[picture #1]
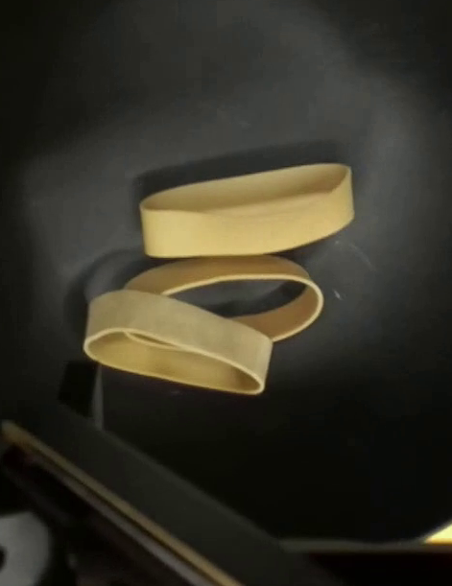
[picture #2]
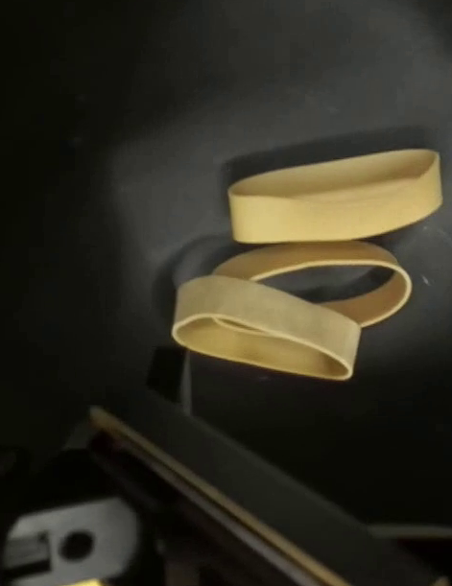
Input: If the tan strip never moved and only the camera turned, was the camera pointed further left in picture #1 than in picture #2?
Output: No
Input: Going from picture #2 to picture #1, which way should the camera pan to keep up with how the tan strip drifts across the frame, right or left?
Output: Left
